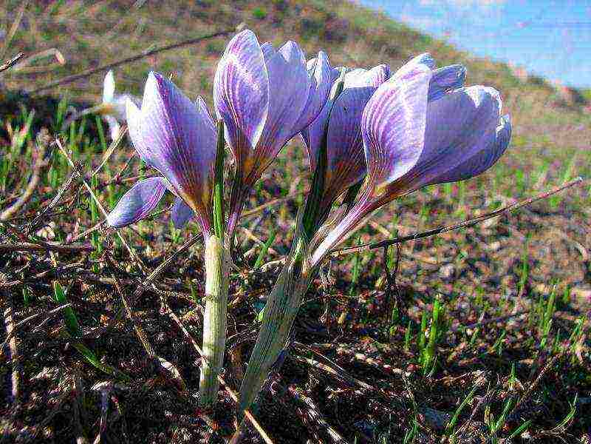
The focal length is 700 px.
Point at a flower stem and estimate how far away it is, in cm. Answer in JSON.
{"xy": [277, 321], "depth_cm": 20.0}
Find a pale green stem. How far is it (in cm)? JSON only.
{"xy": [213, 319], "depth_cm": 20.1}
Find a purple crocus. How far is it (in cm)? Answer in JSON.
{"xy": [397, 163], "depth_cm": 18.6}
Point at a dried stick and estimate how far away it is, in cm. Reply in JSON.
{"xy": [455, 226], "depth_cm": 21.1}
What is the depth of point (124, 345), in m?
0.245
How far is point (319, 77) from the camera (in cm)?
19.4
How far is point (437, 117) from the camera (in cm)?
18.2
